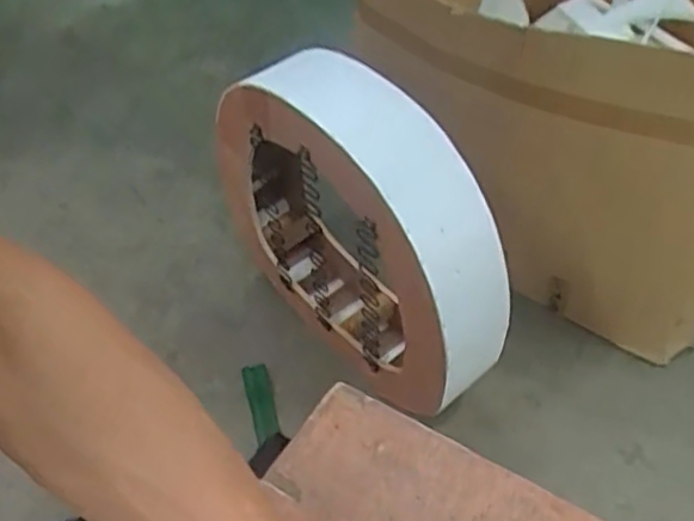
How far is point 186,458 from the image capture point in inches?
13.77

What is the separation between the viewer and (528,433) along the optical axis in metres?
1.54

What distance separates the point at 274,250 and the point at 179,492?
1267 millimetres

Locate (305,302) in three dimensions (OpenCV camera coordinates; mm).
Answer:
(-92, 93, 1606)

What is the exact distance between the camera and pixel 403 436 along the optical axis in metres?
0.65

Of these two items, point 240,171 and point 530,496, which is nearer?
point 530,496

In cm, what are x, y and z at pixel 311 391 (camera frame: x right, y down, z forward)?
(-8.7, 31.6, 176.5)

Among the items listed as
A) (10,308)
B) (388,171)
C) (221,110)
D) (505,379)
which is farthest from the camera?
(505,379)

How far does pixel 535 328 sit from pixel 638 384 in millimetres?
243

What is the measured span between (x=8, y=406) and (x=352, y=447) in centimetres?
36.4

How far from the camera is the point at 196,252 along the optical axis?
1910mm

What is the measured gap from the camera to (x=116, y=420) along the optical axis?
0.34 metres

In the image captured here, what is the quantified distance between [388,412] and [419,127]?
0.56 metres

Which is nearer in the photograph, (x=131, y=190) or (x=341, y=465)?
(x=341, y=465)

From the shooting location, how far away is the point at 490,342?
3.920ft

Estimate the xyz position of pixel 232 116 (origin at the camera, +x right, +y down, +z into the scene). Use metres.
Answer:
(-0.214, -0.269, 1.362)

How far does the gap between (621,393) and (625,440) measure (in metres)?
0.10

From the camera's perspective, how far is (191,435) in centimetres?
35.5

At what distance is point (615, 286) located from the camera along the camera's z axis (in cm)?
151.8

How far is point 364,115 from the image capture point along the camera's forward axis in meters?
1.09

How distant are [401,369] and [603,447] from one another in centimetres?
45.4

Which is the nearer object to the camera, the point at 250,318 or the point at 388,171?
the point at 388,171

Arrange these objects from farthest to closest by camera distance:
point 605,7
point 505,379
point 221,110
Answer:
1. point 605,7
2. point 505,379
3. point 221,110
